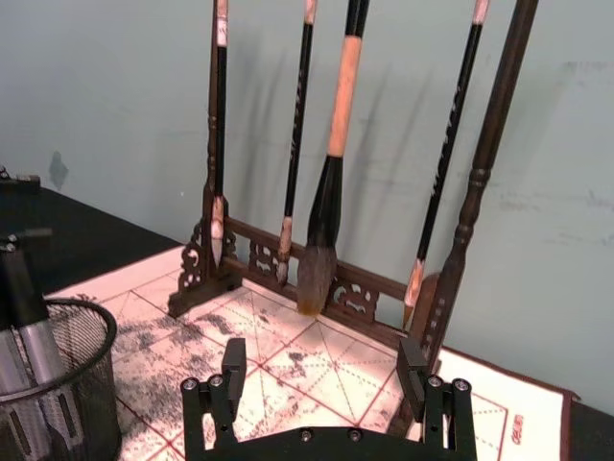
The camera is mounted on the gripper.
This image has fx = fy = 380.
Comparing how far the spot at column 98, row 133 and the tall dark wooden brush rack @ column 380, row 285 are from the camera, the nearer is the tall dark wooden brush rack @ column 380, row 285.
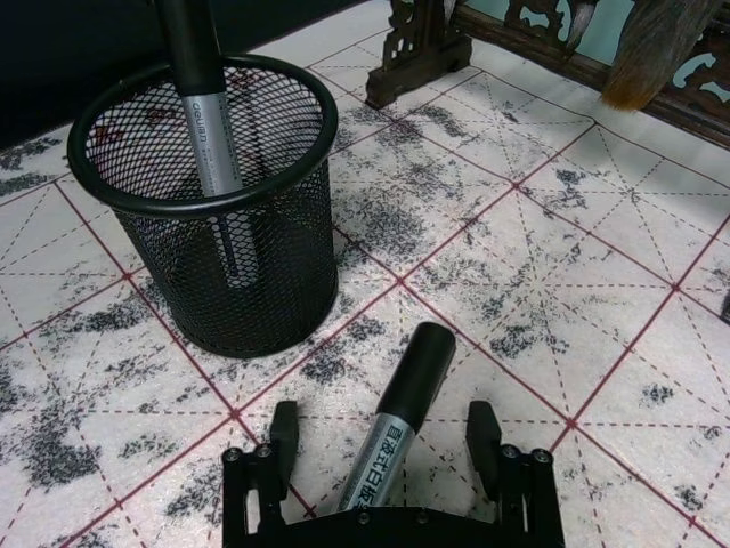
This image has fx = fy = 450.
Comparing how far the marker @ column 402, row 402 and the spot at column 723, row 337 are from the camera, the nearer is the marker @ column 402, row 402.
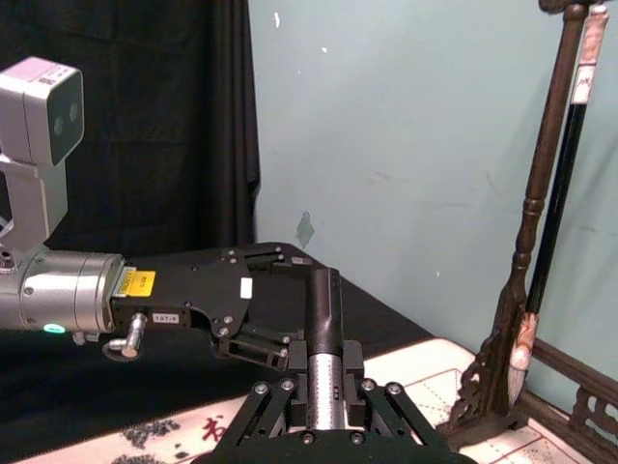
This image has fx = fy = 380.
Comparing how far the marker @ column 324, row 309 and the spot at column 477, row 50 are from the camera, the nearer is the marker @ column 324, row 309.
